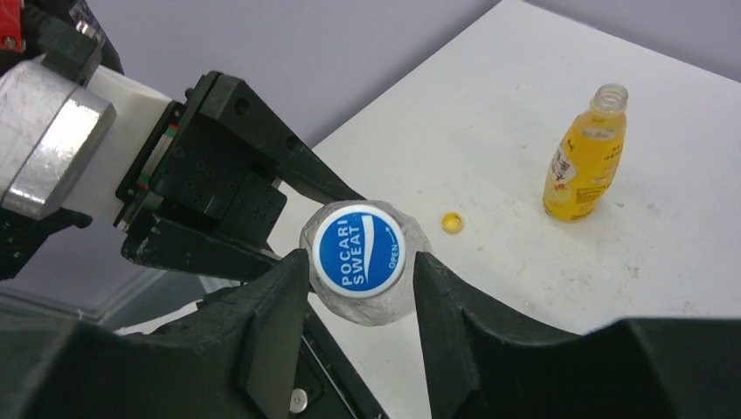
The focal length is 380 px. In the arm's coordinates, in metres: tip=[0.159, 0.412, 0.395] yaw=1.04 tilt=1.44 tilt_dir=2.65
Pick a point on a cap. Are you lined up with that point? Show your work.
Cap: at (358, 249)
Spot straight below the gripper: (360, 255)
Offset right in the image ≈ 0.001 m
Offset up in the image ≈ 0.000 m
Image right, in the arm's axes = (cos(yaw), sin(yaw)) = (cos(1.04), sin(1.04)) = (0.506, 0.862)
Image up, in the arm's axes = (-sin(yaw), cos(yaw)) = (-0.862, 0.506)
Move = offset right · image right + offset up · image up = 0.001 · (0.506, 0.862) + 0.000 · (-0.862, 0.506) = (0.001, 0.001) m
Goal = tip + move = (0.159, 0.412) + (0.001, 0.001) = (0.160, 0.413) m
Distance to move = √(0.001² + 0.001²) = 0.001 m
Lined up (within 0.02 m)? 0.001 < 0.02, so yes
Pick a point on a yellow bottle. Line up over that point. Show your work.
Yellow bottle: at (582, 168)
Spot straight below the gripper: (360, 255)
Offset right in the image ≈ 0.179 m
Offset up in the image ≈ 0.200 m
Image right, in the arm's axes = (cos(yaw), sin(yaw)) = (cos(1.04), sin(1.04)) = (0.506, 0.862)
Image up, in the arm's axes = (-sin(yaw), cos(yaw)) = (-0.862, 0.506)
Move = offset right · image right + offset up · image up = 0.179 · (0.506, 0.862) + 0.200 · (-0.862, 0.506) = (-0.082, 0.255) m
Goal = tip + move = (0.159, 0.412) + (-0.082, 0.255) = (0.077, 0.667) m
Distance to move = √((-0.082)² + 0.255²) = 0.268 m
Lined up before moving (within 0.02 m)? 0.268 ≥ 0.02, so no
